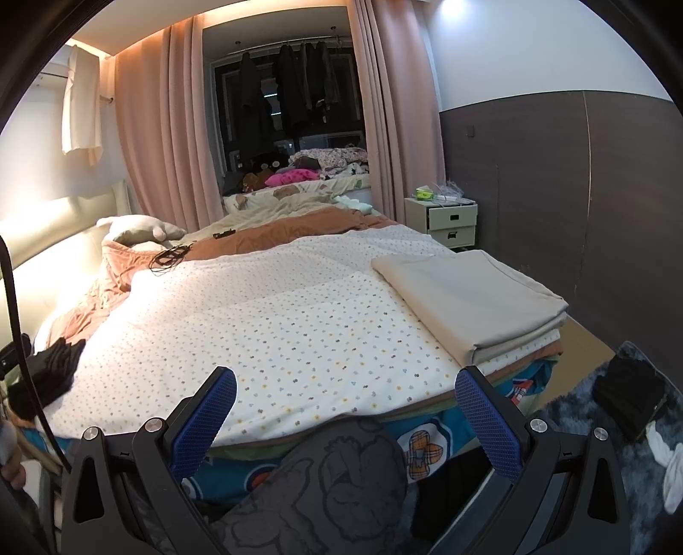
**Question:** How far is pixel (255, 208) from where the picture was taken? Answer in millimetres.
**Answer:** Around 1592 mm.

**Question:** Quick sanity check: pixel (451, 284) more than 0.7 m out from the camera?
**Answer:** No

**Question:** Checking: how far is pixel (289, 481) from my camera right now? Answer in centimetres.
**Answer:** About 26.4 cm.

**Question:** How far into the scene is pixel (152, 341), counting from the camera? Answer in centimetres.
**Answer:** It's 57.0 cm away.

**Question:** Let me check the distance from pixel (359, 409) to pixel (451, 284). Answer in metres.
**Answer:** Approximately 0.340 m.

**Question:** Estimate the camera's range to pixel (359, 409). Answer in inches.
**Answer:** Approximately 13.9 in.

